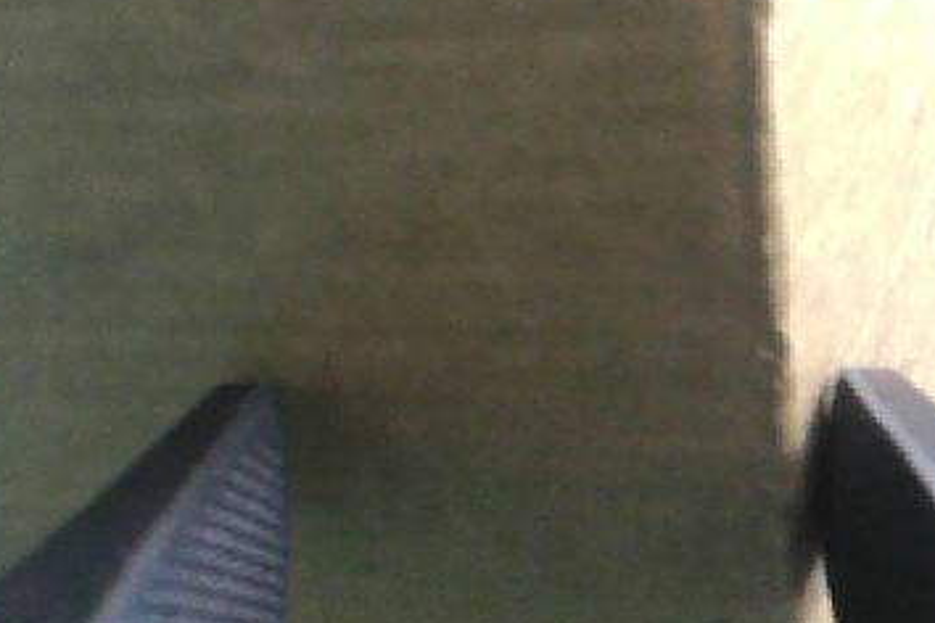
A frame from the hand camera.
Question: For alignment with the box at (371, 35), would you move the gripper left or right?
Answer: Left.

